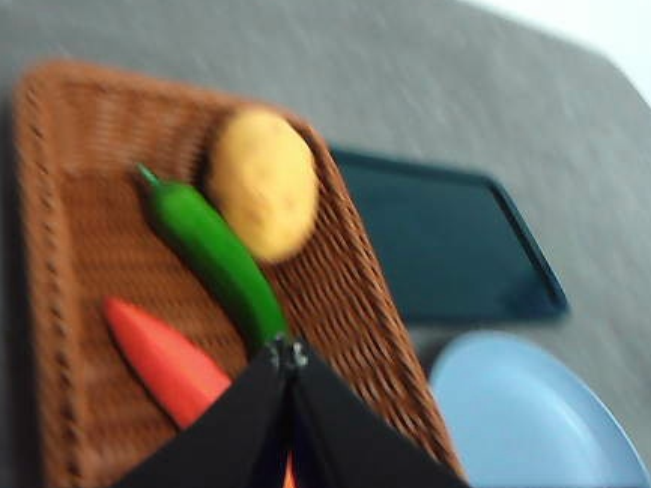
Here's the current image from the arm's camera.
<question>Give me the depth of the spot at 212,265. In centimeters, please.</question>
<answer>37.0 centimeters</answer>
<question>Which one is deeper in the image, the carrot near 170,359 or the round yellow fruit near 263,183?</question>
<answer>the round yellow fruit</answer>
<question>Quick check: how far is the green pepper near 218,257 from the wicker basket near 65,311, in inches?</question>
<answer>4.3 inches</answer>
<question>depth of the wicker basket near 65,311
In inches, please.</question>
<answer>10.7 inches</answer>
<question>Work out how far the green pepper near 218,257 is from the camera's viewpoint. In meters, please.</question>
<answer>0.369 meters</answer>
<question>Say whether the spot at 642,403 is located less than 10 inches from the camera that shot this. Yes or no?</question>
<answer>no</answer>
